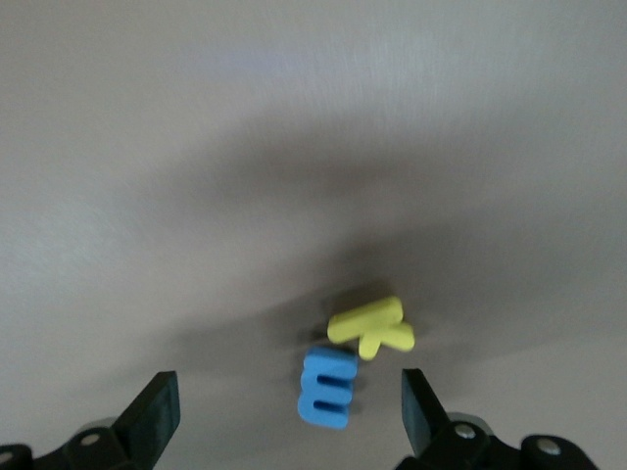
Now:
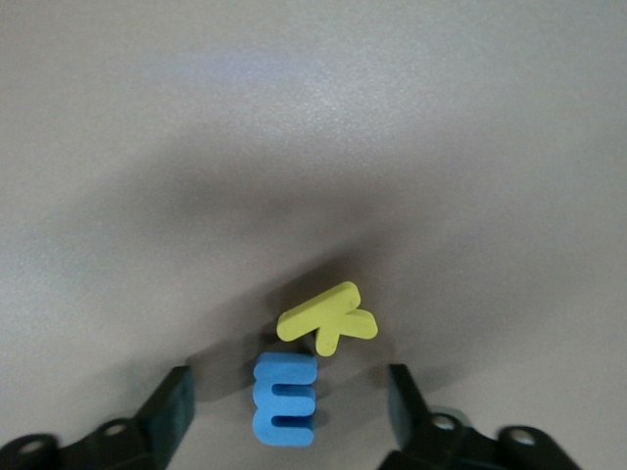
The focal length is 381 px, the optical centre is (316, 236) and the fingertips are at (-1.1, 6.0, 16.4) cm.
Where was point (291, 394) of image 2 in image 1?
[332, 385]
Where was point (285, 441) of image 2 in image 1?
[323, 421]
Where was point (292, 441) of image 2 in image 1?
[328, 422]
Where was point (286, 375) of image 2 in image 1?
[330, 369]
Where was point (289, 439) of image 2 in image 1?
[326, 420]
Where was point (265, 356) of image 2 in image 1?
[314, 350]
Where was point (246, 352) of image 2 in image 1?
[298, 342]
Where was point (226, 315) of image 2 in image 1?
[284, 313]
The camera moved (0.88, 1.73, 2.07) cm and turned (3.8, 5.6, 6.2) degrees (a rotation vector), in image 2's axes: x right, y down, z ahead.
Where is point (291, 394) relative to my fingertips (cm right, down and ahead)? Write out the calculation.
Same point in image 1: (332, 385)
Lens distortion: small
Without the rotation = (332, 385) rotated by (-3.8, -5.6, -6.2) degrees = (313, 414)
Shift in x = 313 − 291 = 22 px
Pixels from centre = 313 − 316 = -3 px
Depth = (focal length × move right − pixels from centre × move ahead) ÷ shift = (381 × 0.88 − (-3) × 2.07) ÷ 22 = (335.28 − (-6.21)) ÷ 22 = 341.49 ÷ 22 = 15.5 cm
Right of the camera = (x − centre x) × depth ÷ focal length = (291 − 316) × 15.5 ÷ 381 = -1.0 cm
Down from the camera = (y − centre y) × depth ÷ focal length = (394 − 236) × 15.5 ÷ 381 = 6.4 cm
Offset = (right, down, depth) − fingertips = (-1.0, 6.4, 15.5) − (-1.1, 6.0, 16.4) = (0.1, 0.4, -0.9) cm
Between the fingers? yes
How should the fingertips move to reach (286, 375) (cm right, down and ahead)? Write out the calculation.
Same point in image 1: (330, 369)
Lens distortion: small
Without the rotation = (330, 369) rotated by (-3.8, -5.6, -6.2) degrees = (309, 398)
Shift in x = 309 − 286 = 23 px
Pixels from centre = 309 − 316 = -7 px
Depth = (focal length × move right − pixels from centre × move ahead) ÷ shift = (381 × 0.88 − (-7) × 2.07) ÷ 23 = (335.28 − (-14.49)) ÷ 23 = 349.77 ÷ 23 = 15.2 cm
Right of the camera = (x − centre x) × depth ÷ focal length = (286 − 316) × 15.2 ÷ 381 = -1.2 cm
Down from the camera = (y − centre y) × depth ÷ focal length = (375 − 236) × 15.2 ÷ 381 = 5.5 cm
Offset = (right, down, depth) − fingertips = (-1.2, 5.5, 15.2) − (-1.1, 6.0, 16.4) = (-0.1, -0.5, -1.2) cm
Between the fingers? yes
